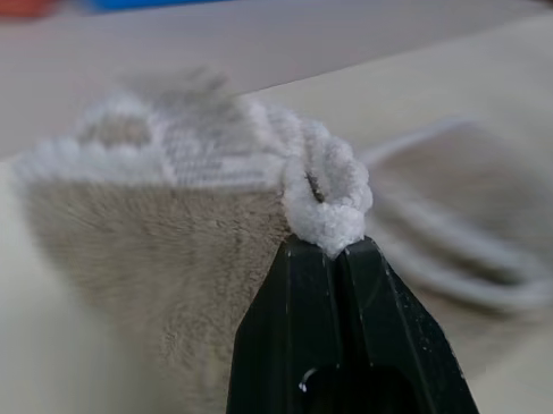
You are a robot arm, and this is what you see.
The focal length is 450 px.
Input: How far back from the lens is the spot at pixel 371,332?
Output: Approximately 6.4cm
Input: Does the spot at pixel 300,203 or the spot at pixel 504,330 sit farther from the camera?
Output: The spot at pixel 504,330
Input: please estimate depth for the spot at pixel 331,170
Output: Approximately 10.0cm
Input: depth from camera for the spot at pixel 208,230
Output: Approximately 10.6cm
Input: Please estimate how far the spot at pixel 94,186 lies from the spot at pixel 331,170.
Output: Approximately 5.9cm
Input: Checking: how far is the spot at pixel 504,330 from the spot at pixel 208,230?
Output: Approximately 16.0cm
